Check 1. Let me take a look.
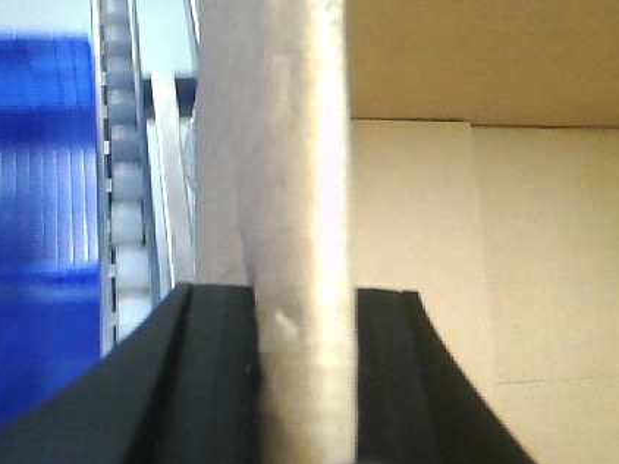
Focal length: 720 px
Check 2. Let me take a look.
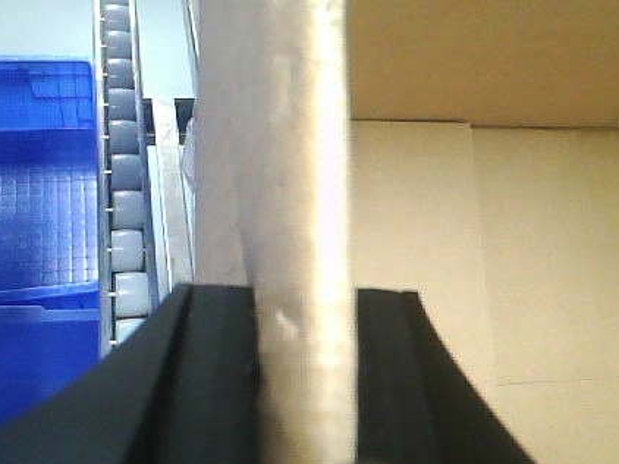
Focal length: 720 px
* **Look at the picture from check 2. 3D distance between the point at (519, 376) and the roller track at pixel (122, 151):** 351 millimeters
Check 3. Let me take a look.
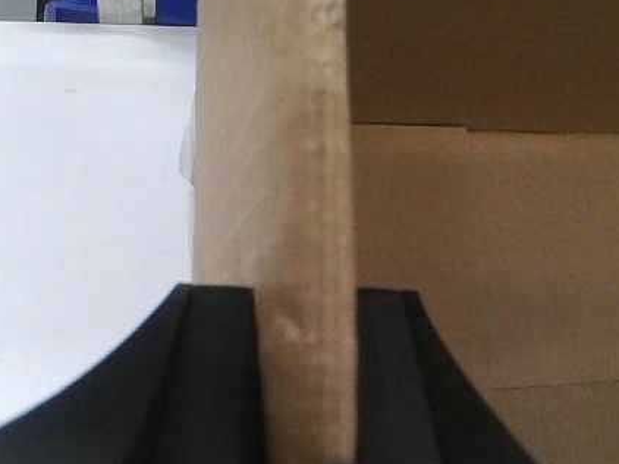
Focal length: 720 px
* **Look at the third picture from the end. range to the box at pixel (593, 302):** 364 millimeters
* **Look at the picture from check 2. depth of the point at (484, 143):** 369 millimeters
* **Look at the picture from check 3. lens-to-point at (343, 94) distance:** 85 millimeters
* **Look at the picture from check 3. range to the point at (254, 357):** 95 millimeters
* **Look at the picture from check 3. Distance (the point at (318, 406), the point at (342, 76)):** 38 millimeters
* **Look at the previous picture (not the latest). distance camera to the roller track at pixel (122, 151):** 563 millimeters
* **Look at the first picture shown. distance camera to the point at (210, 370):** 95 millimeters
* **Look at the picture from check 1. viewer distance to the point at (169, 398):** 90 millimeters
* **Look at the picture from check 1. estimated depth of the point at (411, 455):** 80 millimeters
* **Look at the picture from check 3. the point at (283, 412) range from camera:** 86 millimeters
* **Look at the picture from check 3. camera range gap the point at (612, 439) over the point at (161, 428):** 275 millimeters
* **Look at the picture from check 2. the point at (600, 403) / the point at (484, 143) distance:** 135 millimeters
